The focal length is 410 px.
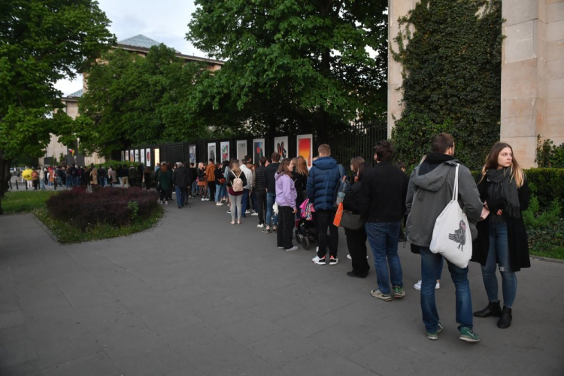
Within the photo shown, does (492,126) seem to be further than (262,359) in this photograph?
Yes

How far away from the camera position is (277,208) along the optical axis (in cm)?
842

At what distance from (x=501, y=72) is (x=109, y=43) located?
56.0 ft

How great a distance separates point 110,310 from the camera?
5.02 meters

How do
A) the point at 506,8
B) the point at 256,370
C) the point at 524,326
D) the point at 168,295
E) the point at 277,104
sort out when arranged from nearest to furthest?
the point at 256,370 < the point at 524,326 < the point at 168,295 < the point at 506,8 < the point at 277,104

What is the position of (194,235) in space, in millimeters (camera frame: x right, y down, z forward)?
(-2131, 1143, 10062)

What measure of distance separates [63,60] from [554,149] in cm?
1899

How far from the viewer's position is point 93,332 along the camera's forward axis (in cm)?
436

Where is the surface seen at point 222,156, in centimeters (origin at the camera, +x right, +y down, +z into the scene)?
(-303, -162, 2100)

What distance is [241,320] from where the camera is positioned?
181 inches

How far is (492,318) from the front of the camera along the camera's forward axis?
179 inches

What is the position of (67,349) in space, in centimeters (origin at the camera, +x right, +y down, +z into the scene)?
(-208, 156, 400)

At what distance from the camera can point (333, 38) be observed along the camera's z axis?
13.9 meters

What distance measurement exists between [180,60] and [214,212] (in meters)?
31.9

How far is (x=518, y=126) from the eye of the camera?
10.4 metres

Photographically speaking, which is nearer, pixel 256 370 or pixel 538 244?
pixel 256 370

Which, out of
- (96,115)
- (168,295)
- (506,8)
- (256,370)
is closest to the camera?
(256,370)

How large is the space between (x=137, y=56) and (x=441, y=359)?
4609 centimetres

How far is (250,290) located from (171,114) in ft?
90.2

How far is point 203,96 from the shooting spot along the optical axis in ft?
51.1

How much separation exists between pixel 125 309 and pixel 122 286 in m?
1.02

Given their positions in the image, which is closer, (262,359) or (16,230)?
(262,359)

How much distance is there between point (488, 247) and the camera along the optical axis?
14.0 ft
